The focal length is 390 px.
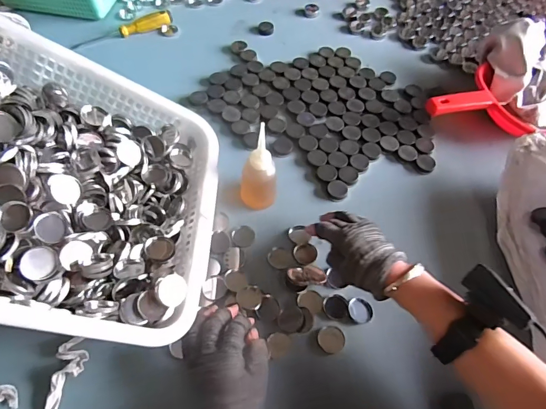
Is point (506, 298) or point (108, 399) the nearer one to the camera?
point (506, 298)

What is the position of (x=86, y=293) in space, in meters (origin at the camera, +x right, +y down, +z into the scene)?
(-0.206, 0.098, 0.432)

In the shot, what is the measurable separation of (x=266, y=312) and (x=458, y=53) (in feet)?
2.27

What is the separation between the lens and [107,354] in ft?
1.59

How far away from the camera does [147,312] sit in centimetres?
44.5

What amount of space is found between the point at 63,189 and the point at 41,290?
12.5 cm

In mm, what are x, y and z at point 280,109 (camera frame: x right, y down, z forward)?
(13, -173, 716)

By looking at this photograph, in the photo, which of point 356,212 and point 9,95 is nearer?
point 9,95

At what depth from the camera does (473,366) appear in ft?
1.29

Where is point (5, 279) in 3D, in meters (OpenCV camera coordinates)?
(-0.269, 0.075, 0.393)

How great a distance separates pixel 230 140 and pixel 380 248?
13.14 inches

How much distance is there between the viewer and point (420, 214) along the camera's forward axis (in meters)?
0.62

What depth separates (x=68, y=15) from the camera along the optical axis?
0.83 metres

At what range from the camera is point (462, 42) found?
852 millimetres

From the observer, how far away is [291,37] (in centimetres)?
84.1

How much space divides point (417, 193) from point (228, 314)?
0.37 metres

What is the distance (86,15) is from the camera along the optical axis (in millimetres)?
824

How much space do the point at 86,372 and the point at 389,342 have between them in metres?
0.38

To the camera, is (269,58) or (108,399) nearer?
(108,399)

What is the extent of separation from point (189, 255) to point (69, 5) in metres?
0.67

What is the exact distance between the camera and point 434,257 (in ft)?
1.93

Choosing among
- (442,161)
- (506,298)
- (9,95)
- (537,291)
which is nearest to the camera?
(506,298)

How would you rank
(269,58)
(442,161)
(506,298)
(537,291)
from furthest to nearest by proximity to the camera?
(269,58) → (442,161) → (537,291) → (506,298)
